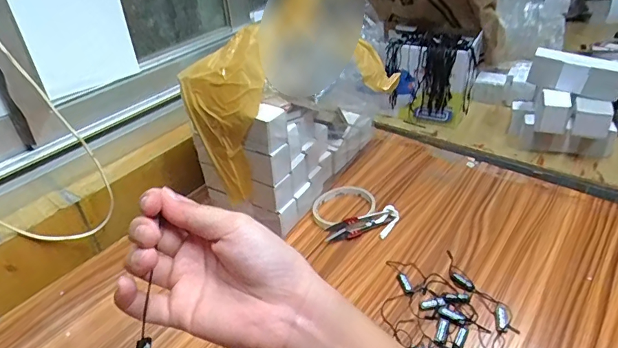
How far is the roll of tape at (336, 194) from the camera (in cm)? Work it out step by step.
Edge pixels: (312, 215), (373, 195)
Actual size ≈ 9.0 cm
Size in pixels = √((373 - 312)² + (215 - 195)²) = 64 px
Focal length ≈ 440 px
Distance = focal length × actual size / size in pixels = 440 × 9.0 / 64 = 61.9 cm
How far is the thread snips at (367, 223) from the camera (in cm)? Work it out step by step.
Edge pixels: (324, 241), (400, 215)
Actual size ≈ 10.4 cm
Size in pixels = √((400 - 324)² + (241 - 215)²) = 80 px
Distance = focal length × actual size / size in pixels = 440 × 10.4 / 80 = 57.2 cm
